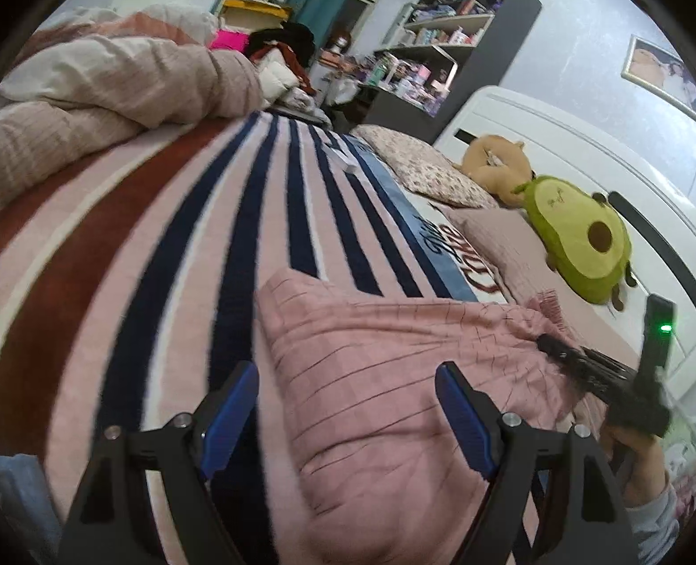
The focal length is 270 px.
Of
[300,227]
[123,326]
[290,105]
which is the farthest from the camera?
[290,105]

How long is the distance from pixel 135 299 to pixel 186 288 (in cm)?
4.6

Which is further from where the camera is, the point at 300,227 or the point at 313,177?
the point at 313,177

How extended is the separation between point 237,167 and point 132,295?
12.66 inches

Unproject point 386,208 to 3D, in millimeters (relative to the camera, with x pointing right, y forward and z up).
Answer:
(77, 531, 148)

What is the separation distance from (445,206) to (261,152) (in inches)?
20.36

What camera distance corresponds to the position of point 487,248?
0.543m

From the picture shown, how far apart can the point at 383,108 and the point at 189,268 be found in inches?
48.90

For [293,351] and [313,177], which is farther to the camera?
[313,177]

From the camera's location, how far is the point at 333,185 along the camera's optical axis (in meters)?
0.512

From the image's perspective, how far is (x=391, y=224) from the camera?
0.479 meters

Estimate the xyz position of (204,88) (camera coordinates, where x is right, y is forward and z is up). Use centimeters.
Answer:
(-29.4, 39.5, 40.2)

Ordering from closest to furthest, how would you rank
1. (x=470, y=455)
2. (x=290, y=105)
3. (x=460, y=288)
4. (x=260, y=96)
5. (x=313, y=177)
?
1. (x=470, y=455)
2. (x=460, y=288)
3. (x=313, y=177)
4. (x=260, y=96)
5. (x=290, y=105)

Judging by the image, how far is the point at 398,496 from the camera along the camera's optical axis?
91mm

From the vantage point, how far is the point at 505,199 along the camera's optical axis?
774 mm

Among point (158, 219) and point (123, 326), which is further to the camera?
point (158, 219)

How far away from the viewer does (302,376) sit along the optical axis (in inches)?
5.80

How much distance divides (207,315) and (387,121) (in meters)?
1.284

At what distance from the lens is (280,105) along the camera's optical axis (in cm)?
139.3

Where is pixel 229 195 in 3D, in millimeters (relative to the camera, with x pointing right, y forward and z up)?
(-159, 329, 119)

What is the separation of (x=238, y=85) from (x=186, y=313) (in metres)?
0.626

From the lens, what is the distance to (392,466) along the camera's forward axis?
0.338ft

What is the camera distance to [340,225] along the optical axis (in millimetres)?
391
